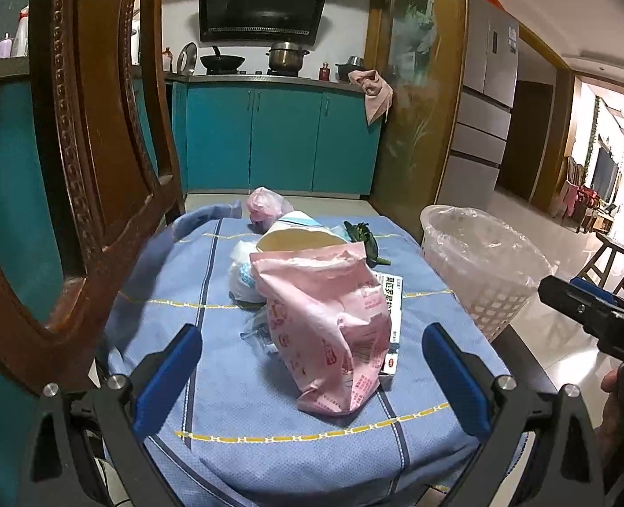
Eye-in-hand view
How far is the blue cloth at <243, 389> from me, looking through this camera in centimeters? 21 centimetres or so.
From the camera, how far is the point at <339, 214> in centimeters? The point at <339, 214> sits about 167 centimetres away.
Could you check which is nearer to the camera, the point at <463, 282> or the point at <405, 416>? Should be the point at <405, 416>.
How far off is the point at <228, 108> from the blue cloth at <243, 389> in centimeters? I'd say 164 centimetres.
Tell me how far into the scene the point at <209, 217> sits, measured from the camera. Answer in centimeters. I'd estimate 47 centimetres.
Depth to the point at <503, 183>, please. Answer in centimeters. I'd estimate 349 centimetres.
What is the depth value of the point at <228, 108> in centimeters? 143 centimetres, roughly.
